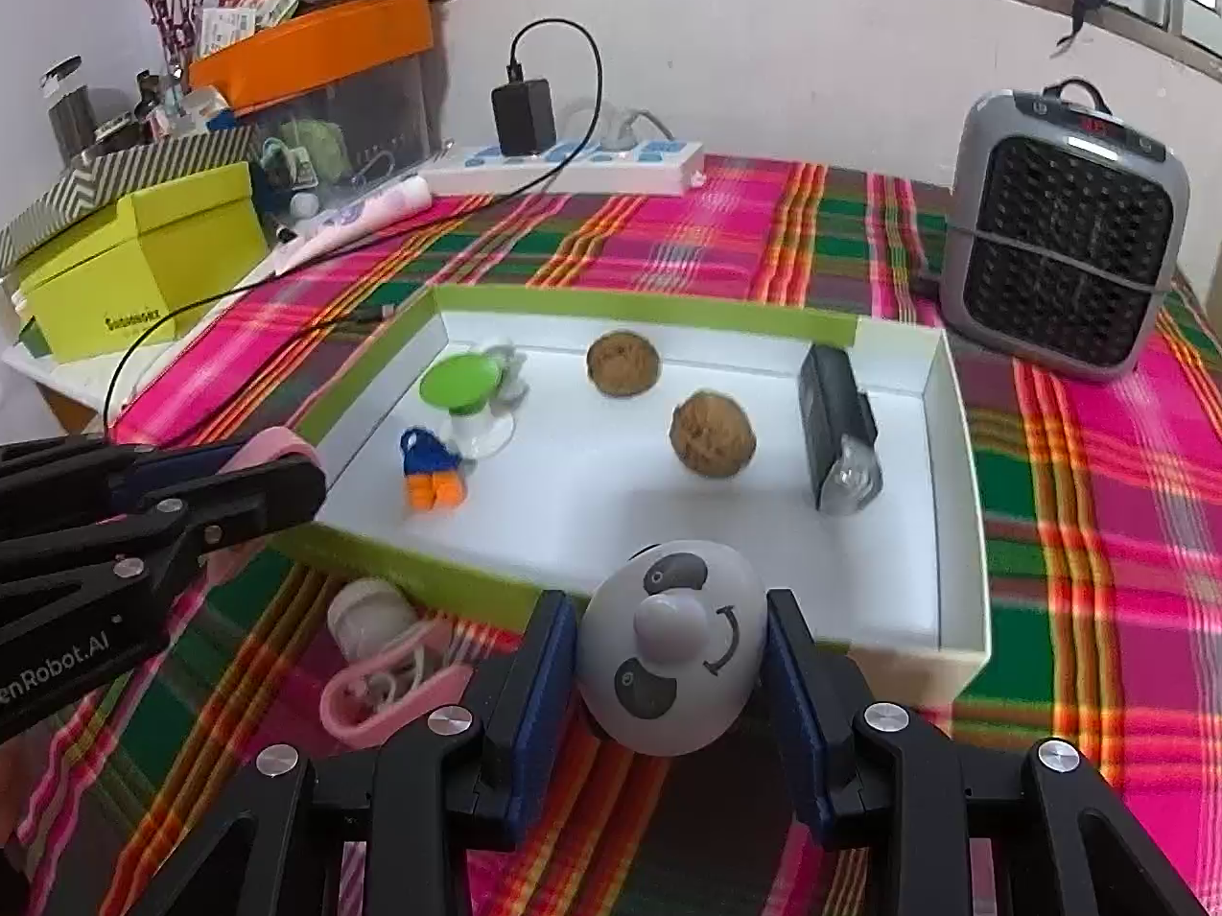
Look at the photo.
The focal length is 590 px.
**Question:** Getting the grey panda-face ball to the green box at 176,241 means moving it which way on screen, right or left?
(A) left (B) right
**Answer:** A

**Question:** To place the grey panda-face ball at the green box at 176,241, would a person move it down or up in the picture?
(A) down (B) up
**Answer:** B

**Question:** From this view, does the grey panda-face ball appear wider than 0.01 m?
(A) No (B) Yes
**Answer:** B

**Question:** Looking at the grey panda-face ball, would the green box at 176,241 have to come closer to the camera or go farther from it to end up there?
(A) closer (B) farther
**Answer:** A

